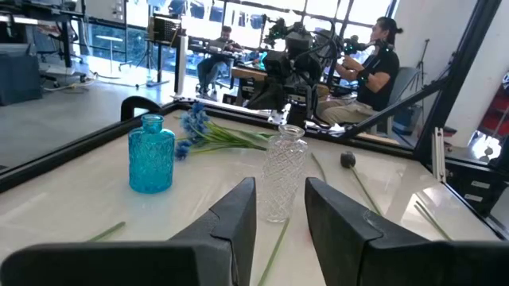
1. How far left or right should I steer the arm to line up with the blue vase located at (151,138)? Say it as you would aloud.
Left sixteen centimetres.
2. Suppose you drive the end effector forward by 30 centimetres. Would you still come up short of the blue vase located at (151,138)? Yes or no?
No.
